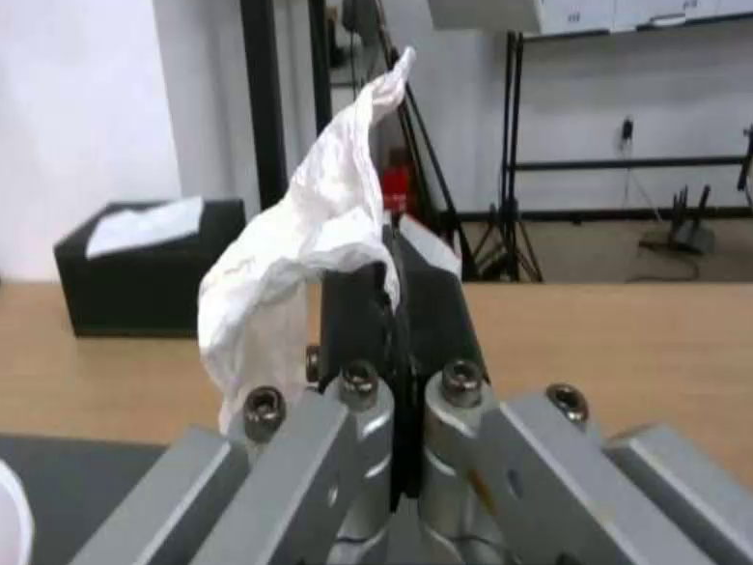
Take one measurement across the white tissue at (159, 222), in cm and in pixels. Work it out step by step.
Physical size ≈ 12.6 cm
Edges: (90, 237), (200, 214)
Size in the image = √((200 − 90)² + (237 − 214)²) = 112 px
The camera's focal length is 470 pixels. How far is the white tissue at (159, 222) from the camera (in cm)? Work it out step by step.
Depth = focal length × physical size / size in the image = 470 × 12.6 / 112 = 52.9 cm
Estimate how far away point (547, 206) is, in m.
2.756
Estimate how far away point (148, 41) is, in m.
0.583
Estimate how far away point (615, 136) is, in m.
2.581
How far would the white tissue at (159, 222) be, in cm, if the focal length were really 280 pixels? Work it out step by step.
Depth = focal length × physical size / size in the image = 280 × 12.6 / 112 = 31.5 cm
